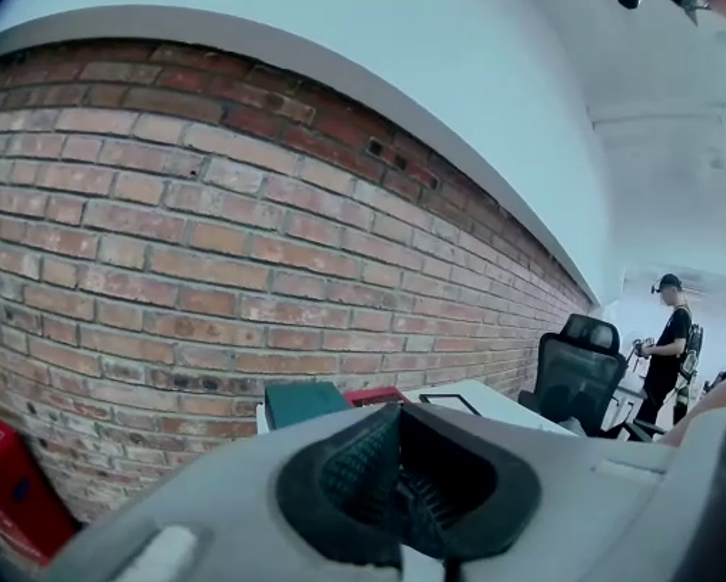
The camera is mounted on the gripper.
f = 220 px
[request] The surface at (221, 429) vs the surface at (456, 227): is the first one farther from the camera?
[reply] no
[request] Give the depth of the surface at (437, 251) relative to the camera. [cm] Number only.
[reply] 59.8
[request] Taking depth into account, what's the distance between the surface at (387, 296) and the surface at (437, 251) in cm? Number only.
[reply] 20.5
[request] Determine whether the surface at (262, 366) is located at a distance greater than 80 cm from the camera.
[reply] no
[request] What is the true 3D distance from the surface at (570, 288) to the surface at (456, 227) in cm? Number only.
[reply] 152.2
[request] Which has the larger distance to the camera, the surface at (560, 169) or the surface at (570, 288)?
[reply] surface at (570, 288)
